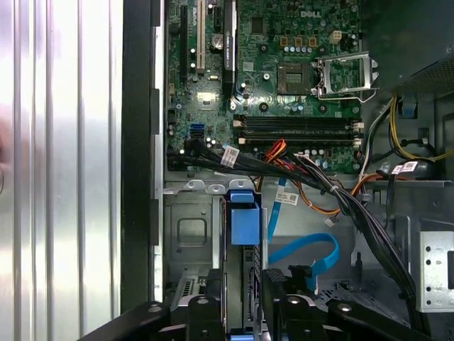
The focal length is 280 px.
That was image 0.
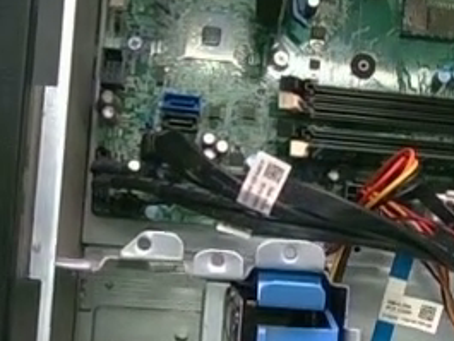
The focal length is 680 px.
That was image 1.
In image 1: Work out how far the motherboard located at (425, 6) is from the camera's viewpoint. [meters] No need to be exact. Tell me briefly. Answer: Estimated at 0.33 meters.
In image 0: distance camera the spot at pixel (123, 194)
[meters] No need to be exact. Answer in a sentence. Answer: It's 0.19 meters away.
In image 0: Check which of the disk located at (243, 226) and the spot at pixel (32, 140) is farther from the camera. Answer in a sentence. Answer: The spot at pixel (32, 140), it's more distant.
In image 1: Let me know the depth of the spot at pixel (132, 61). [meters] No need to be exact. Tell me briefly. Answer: About 0.32 meters.
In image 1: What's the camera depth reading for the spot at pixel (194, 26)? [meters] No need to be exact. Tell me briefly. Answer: Looks like 0.32 meters.
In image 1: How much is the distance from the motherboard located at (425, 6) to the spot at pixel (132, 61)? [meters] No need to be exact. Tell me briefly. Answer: About 0.14 meters.
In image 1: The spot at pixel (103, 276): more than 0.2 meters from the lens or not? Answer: yes
